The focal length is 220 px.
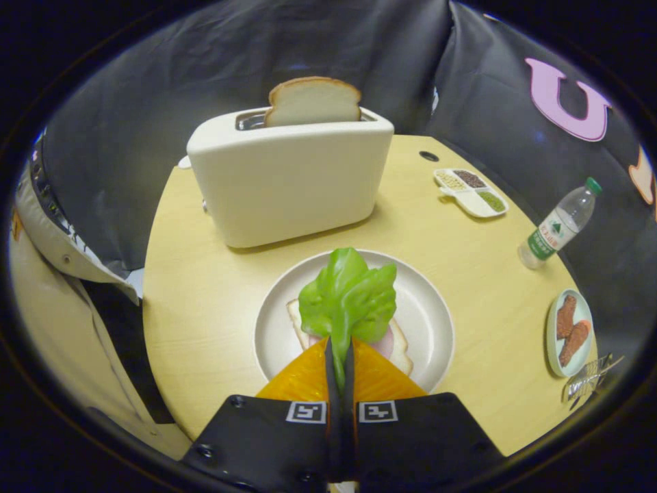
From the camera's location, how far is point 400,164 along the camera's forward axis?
17.30 inches

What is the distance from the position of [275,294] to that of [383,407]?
17.1 cm

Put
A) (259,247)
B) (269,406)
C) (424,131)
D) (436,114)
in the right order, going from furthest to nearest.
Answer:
(424,131) > (436,114) > (259,247) > (269,406)

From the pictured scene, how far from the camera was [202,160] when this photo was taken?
0.512 ft

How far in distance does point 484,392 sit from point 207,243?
43.1 centimetres

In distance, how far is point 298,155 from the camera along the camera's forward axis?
0.186 meters

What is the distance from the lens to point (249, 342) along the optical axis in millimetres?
208

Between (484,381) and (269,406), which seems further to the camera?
(484,381)

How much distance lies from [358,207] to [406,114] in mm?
621

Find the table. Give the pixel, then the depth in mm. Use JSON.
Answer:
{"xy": [208, 274], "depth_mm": 258}

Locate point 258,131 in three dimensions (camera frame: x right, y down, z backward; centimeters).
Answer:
(-6.2, -11.4, -16.2)

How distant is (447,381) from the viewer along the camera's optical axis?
7.03 inches

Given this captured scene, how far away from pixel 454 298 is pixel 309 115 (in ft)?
0.947

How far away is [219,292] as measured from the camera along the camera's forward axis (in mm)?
243

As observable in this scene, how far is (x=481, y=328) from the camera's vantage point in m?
0.218

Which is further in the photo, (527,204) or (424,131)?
(424,131)

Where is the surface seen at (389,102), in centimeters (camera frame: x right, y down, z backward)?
(18.6, -54.8, -57.1)

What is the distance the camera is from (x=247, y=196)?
20.7 centimetres
